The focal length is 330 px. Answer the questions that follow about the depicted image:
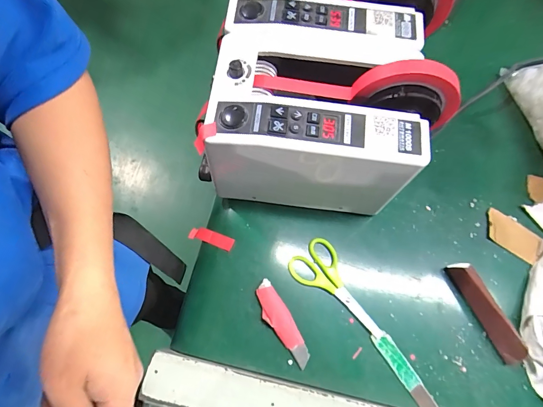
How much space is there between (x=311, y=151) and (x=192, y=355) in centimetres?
26.3

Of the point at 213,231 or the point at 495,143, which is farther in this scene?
the point at 495,143

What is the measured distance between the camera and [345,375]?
373 mm

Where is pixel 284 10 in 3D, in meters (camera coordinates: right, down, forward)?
(0.014, -0.203, 0.353)

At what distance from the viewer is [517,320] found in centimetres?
39.8

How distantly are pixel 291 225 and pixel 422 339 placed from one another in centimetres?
20.0

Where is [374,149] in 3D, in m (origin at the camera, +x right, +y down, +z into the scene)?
(0.093, -0.048, 0.300)

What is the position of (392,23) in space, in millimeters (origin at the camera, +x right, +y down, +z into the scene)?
(128, -189, 353)

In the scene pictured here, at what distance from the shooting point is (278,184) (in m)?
0.374

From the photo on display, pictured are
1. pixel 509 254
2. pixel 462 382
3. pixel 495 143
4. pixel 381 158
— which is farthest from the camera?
pixel 495 143

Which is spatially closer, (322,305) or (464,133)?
(322,305)

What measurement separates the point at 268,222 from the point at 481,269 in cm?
27.1

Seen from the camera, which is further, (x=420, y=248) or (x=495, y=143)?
(x=495, y=143)

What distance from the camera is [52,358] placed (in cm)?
18.9

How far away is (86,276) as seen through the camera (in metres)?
0.209

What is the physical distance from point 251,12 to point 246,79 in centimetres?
8.5

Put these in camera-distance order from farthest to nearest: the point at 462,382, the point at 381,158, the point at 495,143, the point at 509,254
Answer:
the point at 495,143
the point at 509,254
the point at 462,382
the point at 381,158

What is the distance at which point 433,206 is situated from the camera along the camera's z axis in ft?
1.439

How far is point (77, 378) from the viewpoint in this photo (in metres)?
0.187

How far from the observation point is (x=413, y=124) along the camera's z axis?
0.314 meters

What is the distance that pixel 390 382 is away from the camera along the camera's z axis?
0.370 m

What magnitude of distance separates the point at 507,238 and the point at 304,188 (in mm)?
274

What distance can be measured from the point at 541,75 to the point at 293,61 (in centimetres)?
36.2
